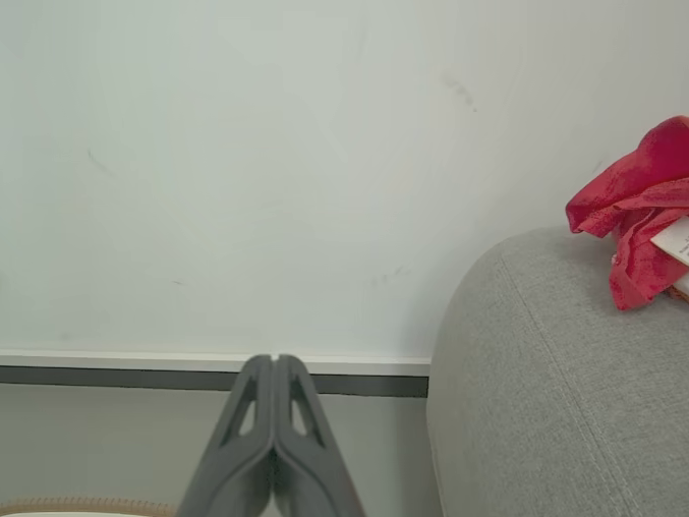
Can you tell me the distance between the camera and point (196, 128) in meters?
0.590

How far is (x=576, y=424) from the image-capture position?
289 mm

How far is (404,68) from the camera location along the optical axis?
22.22 inches

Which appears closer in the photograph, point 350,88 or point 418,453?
point 350,88

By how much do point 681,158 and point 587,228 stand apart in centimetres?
7.3

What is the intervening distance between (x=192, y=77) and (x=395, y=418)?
52.1 centimetres

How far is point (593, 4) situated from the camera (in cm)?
53.9

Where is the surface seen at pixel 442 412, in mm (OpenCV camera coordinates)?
(95, 150, 484)

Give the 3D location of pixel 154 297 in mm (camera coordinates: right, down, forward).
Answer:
(-276, 54, 693)

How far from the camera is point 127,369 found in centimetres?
74.8

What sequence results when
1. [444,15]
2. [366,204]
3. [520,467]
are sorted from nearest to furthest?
[520,467] → [444,15] → [366,204]

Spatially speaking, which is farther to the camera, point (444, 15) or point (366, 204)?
point (366, 204)

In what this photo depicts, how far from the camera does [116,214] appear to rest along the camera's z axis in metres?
0.636

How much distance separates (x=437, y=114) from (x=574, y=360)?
342 millimetres

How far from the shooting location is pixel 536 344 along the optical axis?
0.358m

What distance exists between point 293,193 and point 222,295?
18.1 cm

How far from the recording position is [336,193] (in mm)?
625
